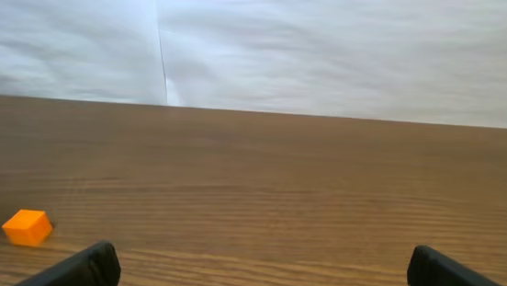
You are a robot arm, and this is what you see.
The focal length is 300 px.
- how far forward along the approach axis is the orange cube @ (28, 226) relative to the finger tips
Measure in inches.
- Something like 6in.
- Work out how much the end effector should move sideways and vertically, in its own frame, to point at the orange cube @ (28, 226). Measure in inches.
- It's 10in to the left and 5in down.
